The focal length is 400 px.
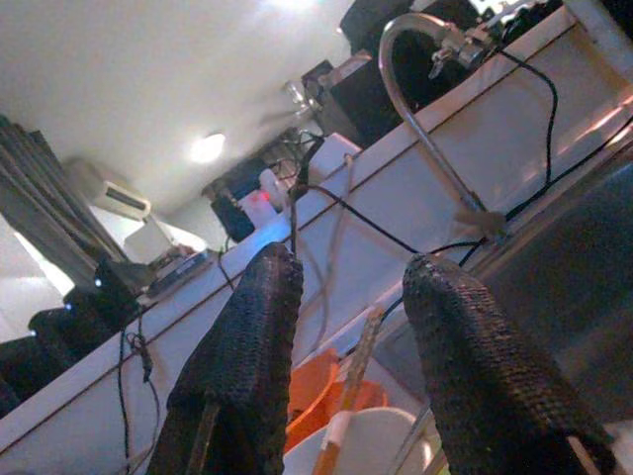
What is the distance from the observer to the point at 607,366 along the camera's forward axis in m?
0.450

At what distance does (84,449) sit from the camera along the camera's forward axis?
21.69 inches

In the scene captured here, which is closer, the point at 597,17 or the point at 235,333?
the point at 235,333

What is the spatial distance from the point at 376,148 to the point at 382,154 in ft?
0.041

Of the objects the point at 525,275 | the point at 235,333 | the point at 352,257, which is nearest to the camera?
the point at 235,333

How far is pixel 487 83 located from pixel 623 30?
17.6 cm

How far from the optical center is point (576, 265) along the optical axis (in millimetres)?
516

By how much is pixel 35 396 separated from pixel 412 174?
0.625 metres

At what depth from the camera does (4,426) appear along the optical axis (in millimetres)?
537

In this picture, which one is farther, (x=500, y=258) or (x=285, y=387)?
(x=500, y=258)

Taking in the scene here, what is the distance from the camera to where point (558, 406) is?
0.183ft

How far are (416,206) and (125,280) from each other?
0.467 meters

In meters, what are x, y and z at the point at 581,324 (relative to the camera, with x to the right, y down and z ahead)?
(0.336, 0.110, 0.501)

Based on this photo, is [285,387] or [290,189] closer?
[285,387]

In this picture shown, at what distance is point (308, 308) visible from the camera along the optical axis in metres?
0.595

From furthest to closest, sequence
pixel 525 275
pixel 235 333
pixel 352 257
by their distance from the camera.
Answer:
pixel 352 257 > pixel 525 275 > pixel 235 333

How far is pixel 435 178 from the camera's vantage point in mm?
612

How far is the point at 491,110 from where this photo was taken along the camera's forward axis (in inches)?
24.65

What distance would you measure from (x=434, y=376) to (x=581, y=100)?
2.425 ft

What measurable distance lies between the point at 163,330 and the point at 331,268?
0.845 feet

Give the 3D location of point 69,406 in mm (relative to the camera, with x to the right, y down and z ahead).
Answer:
(-349, 236, 553)

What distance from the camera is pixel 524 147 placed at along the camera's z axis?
0.632 m

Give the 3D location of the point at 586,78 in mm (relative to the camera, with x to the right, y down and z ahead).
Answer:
(440, -262, 643)
